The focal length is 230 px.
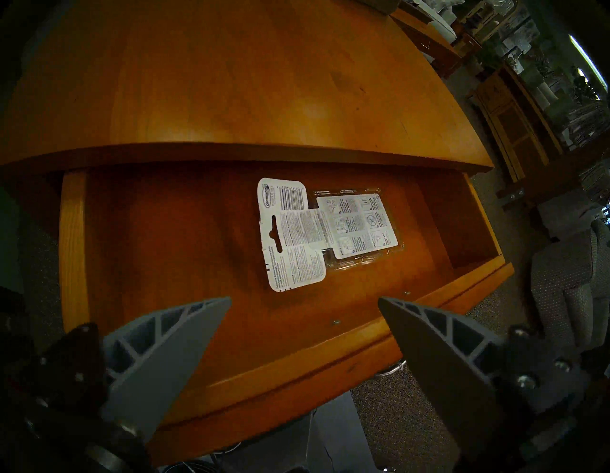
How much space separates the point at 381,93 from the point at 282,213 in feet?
0.560

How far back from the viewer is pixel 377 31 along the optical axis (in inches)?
12.70

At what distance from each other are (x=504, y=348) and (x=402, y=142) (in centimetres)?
20.7

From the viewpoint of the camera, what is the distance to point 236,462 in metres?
0.404

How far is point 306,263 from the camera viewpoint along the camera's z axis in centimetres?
21.1

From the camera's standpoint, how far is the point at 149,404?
2.21 inches

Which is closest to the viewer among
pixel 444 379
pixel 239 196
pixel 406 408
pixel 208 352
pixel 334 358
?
pixel 444 379

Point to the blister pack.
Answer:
(325, 233)

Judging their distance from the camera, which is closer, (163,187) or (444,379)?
(444,379)

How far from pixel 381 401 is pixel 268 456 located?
1.759 feet

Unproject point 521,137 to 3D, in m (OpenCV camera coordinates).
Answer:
(2.160, -0.994, 1.879)

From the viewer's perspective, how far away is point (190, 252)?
0.197 metres

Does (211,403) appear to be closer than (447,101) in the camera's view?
Yes

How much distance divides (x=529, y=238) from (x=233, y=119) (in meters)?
2.827

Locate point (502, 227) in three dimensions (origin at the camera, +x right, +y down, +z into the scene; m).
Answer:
(1.570, -0.079, 1.635)

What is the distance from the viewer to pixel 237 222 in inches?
8.85

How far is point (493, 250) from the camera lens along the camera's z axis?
292mm

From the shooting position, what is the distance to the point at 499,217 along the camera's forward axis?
1661mm
